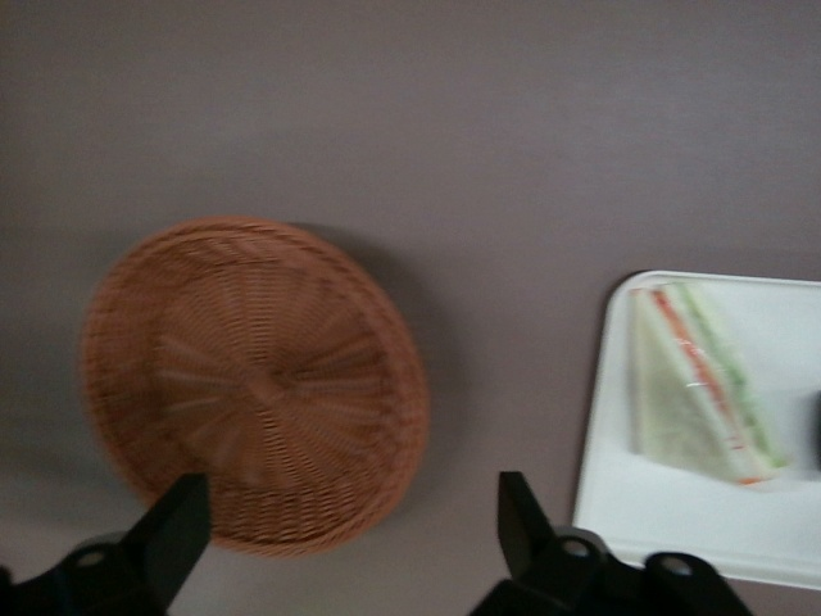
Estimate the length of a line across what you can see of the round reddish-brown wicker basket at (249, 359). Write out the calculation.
Real size ≈ 29.1 cm
Opposite edges: (99, 288), (411, 475)
Size in the image = √((411 - 99)² + (475 - 288)²) = 364 px
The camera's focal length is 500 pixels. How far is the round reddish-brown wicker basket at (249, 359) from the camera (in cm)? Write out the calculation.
Depth = focal length · real size / size in the image = 500 · 29.1 / 364 = 40.0 cm
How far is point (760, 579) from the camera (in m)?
0.436
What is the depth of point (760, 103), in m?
0.348
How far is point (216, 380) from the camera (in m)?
0.446
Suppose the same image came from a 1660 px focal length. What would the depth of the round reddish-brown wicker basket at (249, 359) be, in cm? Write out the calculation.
Depth = focal length · real size / size in the image = 1660 · 29.1 / 364 = 132.7 cm
